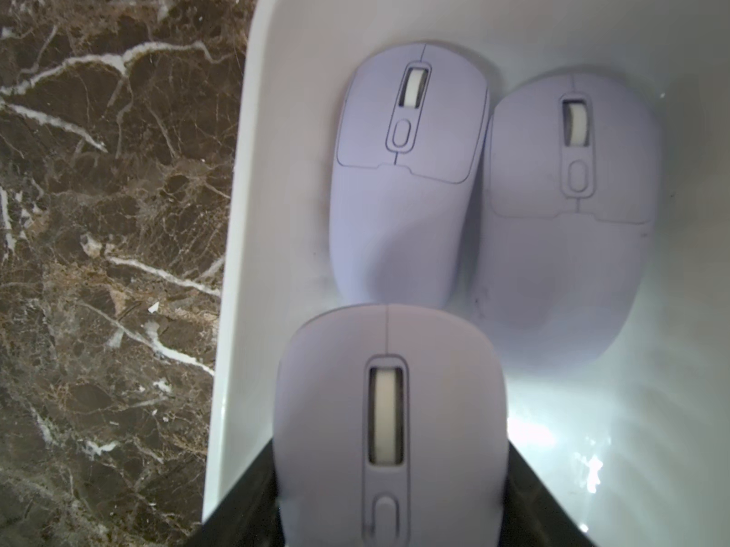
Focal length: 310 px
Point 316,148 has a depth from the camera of 123 millimeters.
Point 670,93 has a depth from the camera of 114 millimeters.
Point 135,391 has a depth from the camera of 204 millimeters.
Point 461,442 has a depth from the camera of 62 millimeters.
